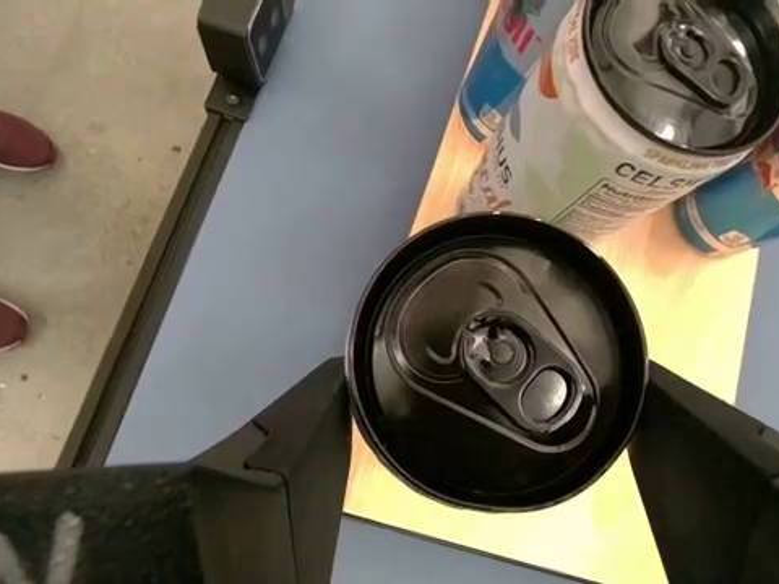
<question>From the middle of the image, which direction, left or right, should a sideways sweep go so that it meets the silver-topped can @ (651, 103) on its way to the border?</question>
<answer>right</answer>
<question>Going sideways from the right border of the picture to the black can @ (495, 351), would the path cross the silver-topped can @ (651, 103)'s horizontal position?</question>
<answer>yes</answer>
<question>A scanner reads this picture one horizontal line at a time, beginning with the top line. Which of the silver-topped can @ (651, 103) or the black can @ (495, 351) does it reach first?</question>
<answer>the silver-topped can</answer>
